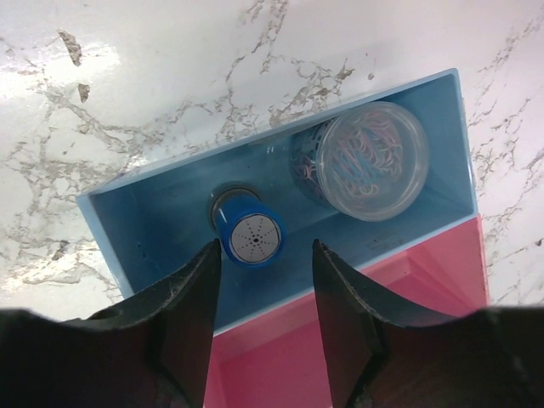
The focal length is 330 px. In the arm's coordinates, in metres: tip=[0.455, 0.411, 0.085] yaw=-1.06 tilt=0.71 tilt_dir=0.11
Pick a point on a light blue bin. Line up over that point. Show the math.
Light blue bin: at (148, 218)
Where the gripper would land: (266, 251)
Error right in the picture ~ -0.051 m
Error up in the picture ~ 0.002 m
Picture right, in the arm's axes = (cos(yaw), sin(yaw)) = (cos(-1.06), sin(-1.06)) = (0.489, -0.872)
Picture up, in the arm's axes = (-sin(yaw), cos(yaw)) = (0.872, 0.489)
Move = error right * picture right + error up * picture up = -0.051 * (0.489, -0.872) + 0.002 * (0.872, 0.489) = (-0.023, 0.045) m
Target = tip + move = (0.455, 0.411) + (-0.023, 0.045) = (0.432, 0.456) m
Distance to move = sqrt((-0.023)**2 + 0.045**2) = 0.051 m
Lined up before the move (within 0.02 m)? 0.051 >= 0.02, so no
